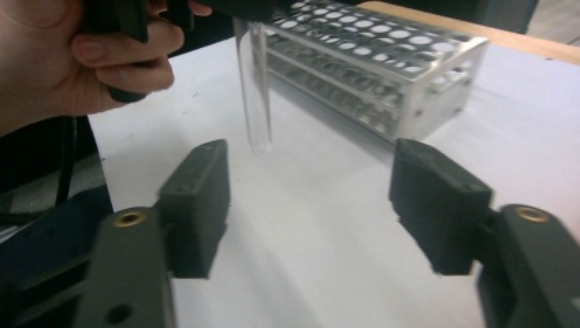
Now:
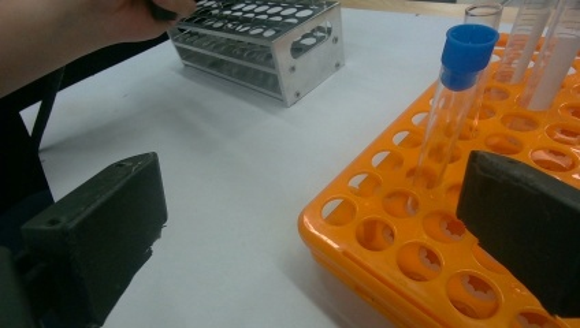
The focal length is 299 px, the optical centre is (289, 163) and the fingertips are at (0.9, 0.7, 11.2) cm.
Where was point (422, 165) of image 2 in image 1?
out of view
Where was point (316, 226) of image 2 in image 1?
out of view
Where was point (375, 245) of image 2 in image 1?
out of view
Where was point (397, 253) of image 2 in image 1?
out of view
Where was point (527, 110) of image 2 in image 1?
out of view
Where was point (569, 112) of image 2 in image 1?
out of view
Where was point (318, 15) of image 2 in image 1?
[462, 53]
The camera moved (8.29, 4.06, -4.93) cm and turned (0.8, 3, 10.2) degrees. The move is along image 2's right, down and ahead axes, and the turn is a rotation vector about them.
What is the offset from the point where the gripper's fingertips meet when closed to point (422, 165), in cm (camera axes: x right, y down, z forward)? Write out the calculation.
In image 1: out of view, so can't triangulate
Depth ≈ 15.1 cm
Right of the camera = (x - centre x) · depth / focal length = (422 - 289) · 15.1 / 299 = 6.7 cm
Down from the camera = (y - centre y) · depth / focal length = (165 - 163) · 15.1 / 299 = 0.1 cm
From the fingertips = (right, down, depth) - fingertips = (6.7, 0.1, 15.1) - (0.9, 0.7, 11.2) = (5.8, -0.6, 3.9) cm
Between the fingers? no
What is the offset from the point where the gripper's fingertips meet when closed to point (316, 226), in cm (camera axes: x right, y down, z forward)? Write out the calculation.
In image 1: out of view, so can't triangulate
Depth ≈ 15.2 cm
Right of the camera = (x - centre x) · depth / focal length = (316 - 289) · 15.2 / 299 = 1.4 cm
Down from the camera = (y - centre y) · depth / focal length = (226 - 163) · 15.2 / 299 = 3.2 cm
From the fingertips = (right, down, depth) - fingertips = (1.4, 3.2, 15.2) - (0.9, 0.7, 11.2) = (0.5, 2.5, 4.0) cm
Between the fingers? no
